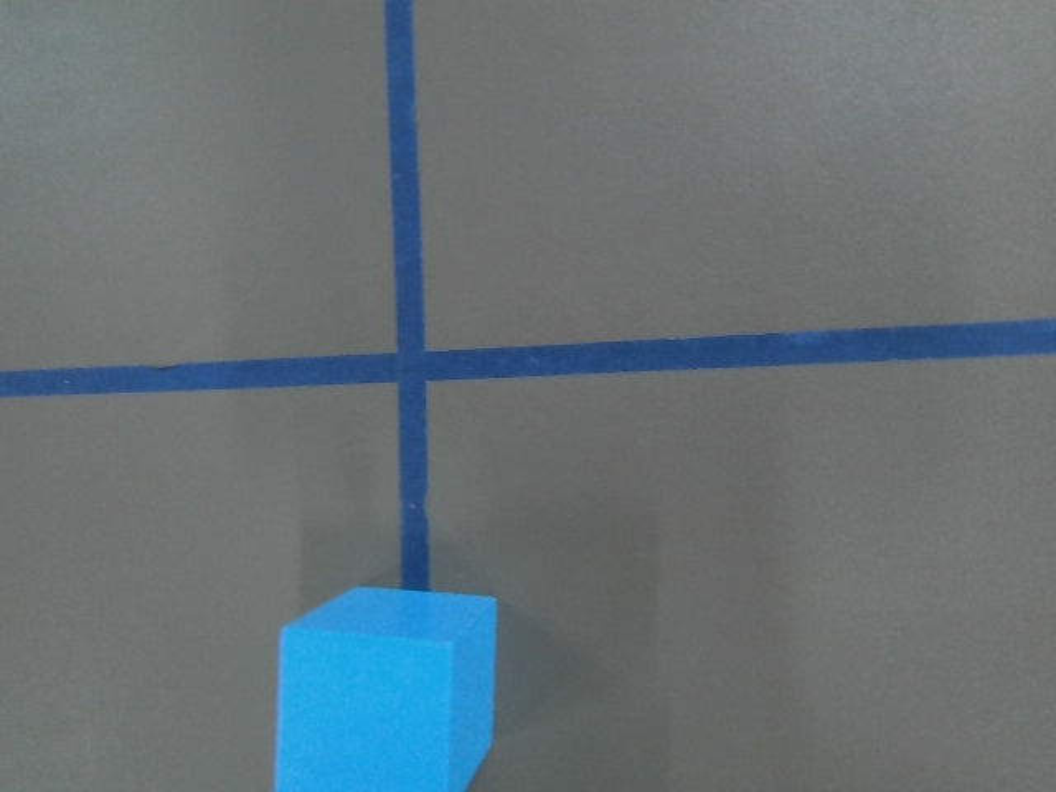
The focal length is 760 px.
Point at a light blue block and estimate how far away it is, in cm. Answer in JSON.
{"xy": [386, 669], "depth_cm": 20.4}
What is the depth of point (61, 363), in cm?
28.9
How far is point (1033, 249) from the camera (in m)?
0.219
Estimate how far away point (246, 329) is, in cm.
27.2
